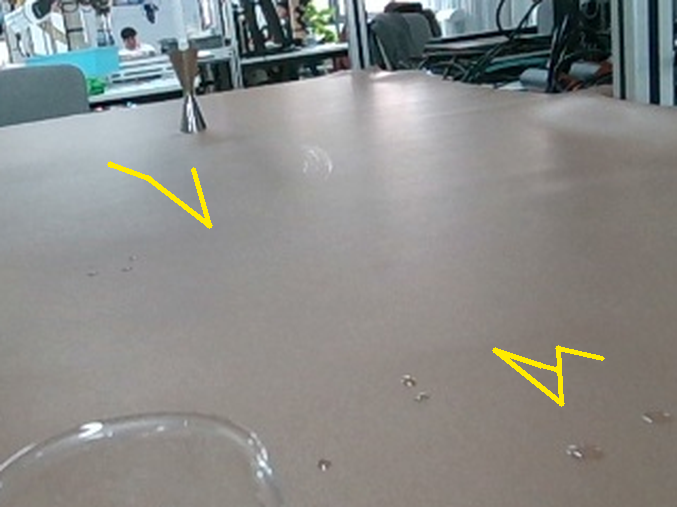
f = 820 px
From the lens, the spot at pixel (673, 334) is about 32 cm away.
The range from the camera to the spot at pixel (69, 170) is 94 cm.
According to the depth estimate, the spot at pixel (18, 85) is 256 cm from the camera.
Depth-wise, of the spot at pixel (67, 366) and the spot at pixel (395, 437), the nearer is the spot at pixel (395, 437).
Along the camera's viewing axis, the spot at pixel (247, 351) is 34 cm out.
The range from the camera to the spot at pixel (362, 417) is 28 cm.
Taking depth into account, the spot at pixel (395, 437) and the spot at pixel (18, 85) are 260 cm apart.
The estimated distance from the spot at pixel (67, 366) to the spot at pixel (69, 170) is 65 cm.
